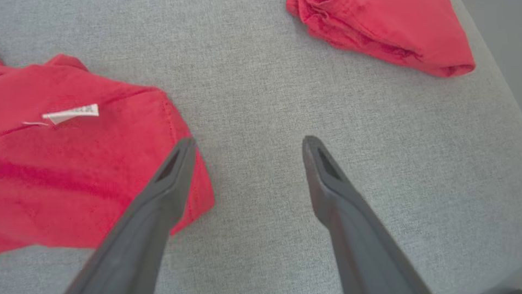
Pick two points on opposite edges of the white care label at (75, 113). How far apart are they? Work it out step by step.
Real span ≈ 2.9 cm
Edge pixels: (47, 119), (98, 109)
Span in the image = √((98 - 47)² + (119 - 109)²) = 52 px
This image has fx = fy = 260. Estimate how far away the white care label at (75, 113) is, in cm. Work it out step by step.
Depth = focal length · real span / span in the image = 260 · 2.9 / 52 = 14.5 cm
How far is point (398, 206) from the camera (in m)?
0.203
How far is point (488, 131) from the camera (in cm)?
22.6
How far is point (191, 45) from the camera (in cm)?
22.7
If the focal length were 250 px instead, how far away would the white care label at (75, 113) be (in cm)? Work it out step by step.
Depth = focal length · real span / span in the image = 250 · 2.9 / 52 = 13.9 cm
